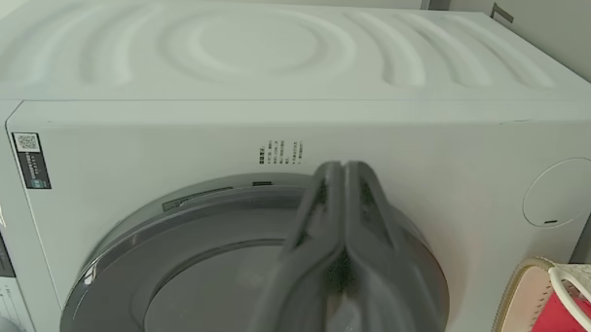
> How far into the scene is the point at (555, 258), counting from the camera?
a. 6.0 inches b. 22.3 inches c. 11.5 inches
b.
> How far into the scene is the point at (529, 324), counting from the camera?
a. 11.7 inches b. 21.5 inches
b.
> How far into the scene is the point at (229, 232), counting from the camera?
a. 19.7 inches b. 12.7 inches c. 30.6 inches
a.
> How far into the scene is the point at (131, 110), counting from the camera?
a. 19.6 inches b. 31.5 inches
a.
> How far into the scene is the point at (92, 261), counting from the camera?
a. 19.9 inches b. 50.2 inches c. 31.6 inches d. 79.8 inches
a.
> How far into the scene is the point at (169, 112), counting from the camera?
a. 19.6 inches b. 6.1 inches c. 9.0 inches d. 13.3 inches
a.
